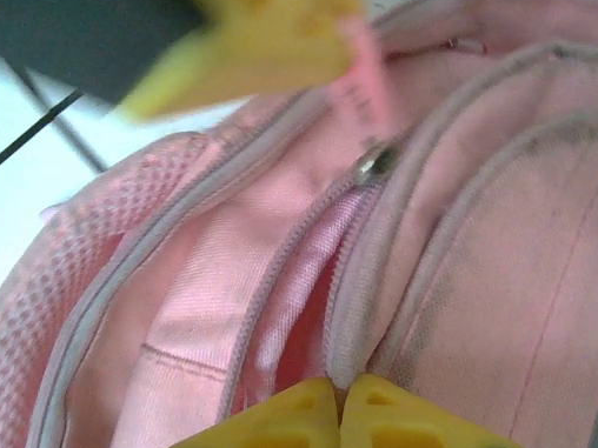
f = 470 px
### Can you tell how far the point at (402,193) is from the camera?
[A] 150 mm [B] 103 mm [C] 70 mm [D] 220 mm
[B] 103 mm

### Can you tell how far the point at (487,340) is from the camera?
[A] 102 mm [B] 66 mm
[A] 102 mm

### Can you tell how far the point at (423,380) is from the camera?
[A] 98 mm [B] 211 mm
[A] 98 mm

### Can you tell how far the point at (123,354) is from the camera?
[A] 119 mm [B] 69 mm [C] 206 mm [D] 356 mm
[A] 119 mm

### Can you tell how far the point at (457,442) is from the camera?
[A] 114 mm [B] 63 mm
[B] 63 mm

